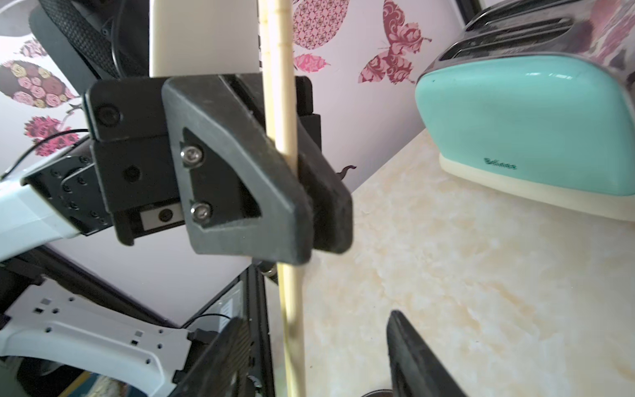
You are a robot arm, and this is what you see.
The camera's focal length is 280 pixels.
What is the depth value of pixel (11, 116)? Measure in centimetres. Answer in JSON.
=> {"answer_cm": 48.3}
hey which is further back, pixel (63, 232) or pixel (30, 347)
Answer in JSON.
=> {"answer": "pixel (30, 347)"}
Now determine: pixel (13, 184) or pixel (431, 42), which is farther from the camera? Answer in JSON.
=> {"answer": "pixel (431, 42)"}
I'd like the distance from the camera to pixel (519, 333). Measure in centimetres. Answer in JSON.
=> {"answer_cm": 30.9}
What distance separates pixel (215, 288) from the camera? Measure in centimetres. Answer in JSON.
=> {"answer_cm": 74.9}
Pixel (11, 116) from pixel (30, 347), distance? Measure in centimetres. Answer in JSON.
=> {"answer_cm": 41.8}
